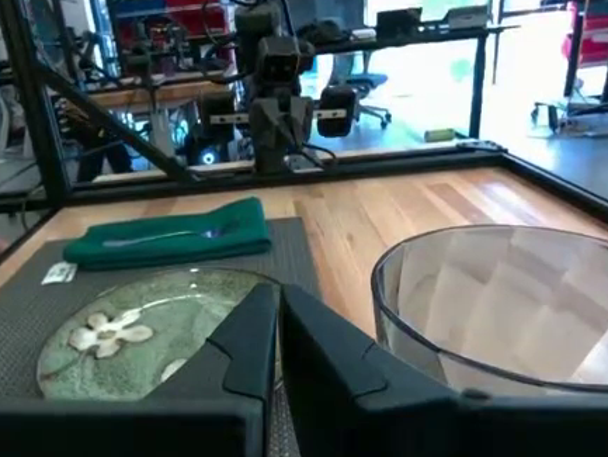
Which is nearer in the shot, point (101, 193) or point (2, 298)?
point (2, 298)

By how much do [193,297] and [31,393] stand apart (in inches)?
6.36

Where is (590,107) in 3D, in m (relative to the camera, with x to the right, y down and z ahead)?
(2.259, -0.960, 3.947)

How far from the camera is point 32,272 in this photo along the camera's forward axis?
51.9 cm

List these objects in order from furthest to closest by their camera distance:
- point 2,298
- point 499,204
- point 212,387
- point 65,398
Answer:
point 499,204 > point 2,298 > point 65,398 > point 212,387

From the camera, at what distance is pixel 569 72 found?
4.142 meters

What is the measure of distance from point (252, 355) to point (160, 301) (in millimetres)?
386

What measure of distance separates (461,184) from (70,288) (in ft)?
1.831

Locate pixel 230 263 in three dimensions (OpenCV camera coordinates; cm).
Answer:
(-8.4, 4.0, 51.3)

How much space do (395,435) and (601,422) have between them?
17 millimetres

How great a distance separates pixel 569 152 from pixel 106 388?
3964mm

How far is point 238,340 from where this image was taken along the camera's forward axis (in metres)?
0.074

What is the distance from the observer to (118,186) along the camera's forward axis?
2.595 feet

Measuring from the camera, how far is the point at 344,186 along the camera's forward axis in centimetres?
74.9

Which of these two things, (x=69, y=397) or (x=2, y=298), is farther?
(x=2, y=298)

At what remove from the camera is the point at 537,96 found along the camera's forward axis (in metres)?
4.315

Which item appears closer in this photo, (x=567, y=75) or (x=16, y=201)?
(x=16, y=201)

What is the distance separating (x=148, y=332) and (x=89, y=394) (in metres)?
0.080

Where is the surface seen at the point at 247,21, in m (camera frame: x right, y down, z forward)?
(-0.070, -0.253, 0.558)

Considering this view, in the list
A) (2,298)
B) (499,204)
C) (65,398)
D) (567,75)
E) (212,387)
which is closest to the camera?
(212,387)

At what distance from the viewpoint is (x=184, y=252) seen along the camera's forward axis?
20.62 inches

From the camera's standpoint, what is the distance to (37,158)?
2.332 feet

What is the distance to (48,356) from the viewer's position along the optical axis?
0.353m
